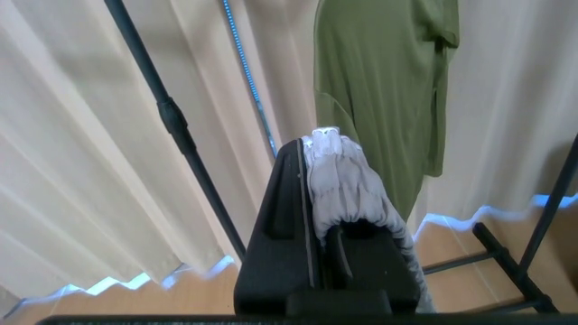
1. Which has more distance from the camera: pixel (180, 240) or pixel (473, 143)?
Pixel (180, 240).
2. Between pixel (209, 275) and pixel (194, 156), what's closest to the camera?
Pixel (194, 156).
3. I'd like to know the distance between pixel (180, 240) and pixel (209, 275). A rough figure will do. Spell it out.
Two hundred thirty-three millimetres.
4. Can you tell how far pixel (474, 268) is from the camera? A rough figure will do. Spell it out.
Nine hundred forty-three millimetres.
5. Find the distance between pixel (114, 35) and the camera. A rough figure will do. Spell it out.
Six hundred thirty-seven millimetres.
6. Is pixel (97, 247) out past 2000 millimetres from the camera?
No.
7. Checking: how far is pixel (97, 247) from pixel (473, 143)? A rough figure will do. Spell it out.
One thousand two hundred seventy-five millimetres.
